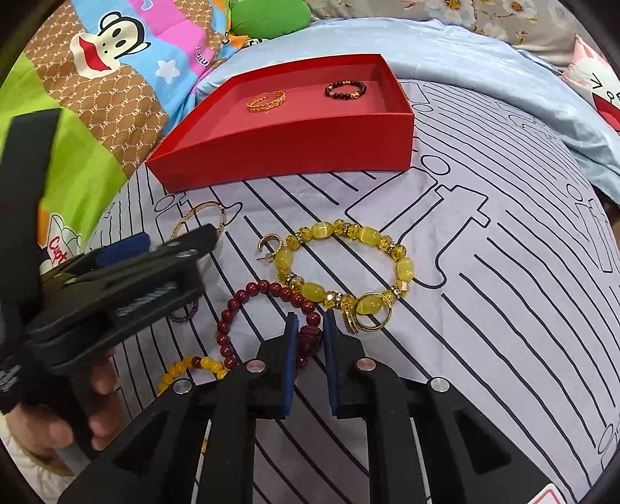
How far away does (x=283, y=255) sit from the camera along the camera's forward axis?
147 millimetres

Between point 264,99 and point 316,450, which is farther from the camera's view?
point 264,99

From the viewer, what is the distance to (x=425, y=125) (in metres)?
0.20

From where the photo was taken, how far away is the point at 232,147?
16.5 cm

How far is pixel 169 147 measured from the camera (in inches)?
8.24

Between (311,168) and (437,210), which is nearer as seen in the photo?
(437,210)

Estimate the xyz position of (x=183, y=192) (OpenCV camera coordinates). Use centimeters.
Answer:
(-13.2, -7.1, 21.8)

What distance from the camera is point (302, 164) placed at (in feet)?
0.58

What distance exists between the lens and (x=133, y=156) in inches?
11.57

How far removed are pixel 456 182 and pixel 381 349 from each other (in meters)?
0.14

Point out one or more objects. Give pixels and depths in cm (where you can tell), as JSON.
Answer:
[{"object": "small gold earring", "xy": [267, 244], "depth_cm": 16.0}, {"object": "yellow bead bracelet", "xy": [348, 268]}, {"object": "dark red bead bracelet", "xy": [233, 310]}, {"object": "orange-yellow bead bracelet", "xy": [195, 363]}]

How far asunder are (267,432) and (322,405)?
34 millimetres

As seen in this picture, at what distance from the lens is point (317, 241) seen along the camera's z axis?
153 millimetres

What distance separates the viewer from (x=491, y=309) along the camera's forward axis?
0.11 m

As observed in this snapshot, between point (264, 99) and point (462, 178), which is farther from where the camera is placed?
point (264, 99)

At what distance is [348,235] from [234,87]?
1.129 ft

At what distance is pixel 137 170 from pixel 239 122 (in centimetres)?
18.5

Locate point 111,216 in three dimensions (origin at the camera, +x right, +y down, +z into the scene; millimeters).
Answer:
(-274, -61, 241)
